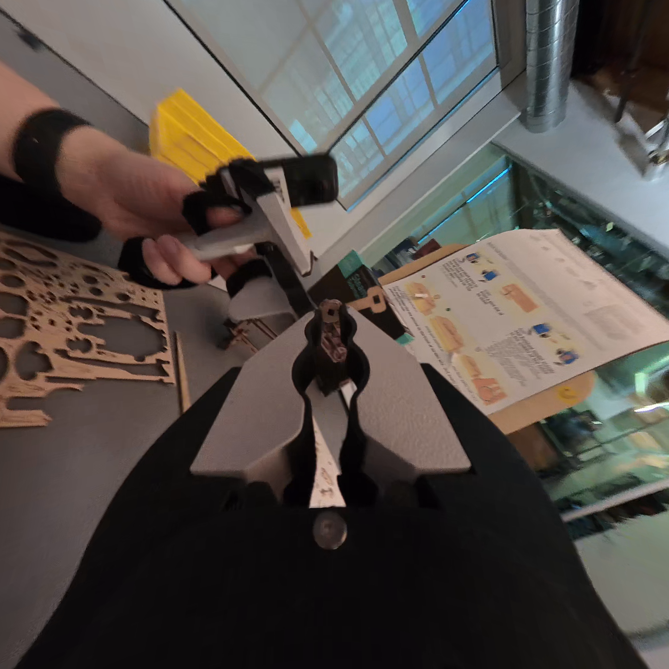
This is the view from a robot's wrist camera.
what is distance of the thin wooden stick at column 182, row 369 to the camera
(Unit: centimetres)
27.8 centimetres

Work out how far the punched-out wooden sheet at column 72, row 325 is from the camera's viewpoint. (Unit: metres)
0.223 metres

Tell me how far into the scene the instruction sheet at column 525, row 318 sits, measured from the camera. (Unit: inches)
17.5 inches

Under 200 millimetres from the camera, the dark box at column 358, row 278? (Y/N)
N

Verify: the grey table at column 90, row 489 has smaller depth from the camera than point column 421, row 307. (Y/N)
Y

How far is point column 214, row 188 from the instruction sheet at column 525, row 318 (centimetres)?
46.6 centimetres

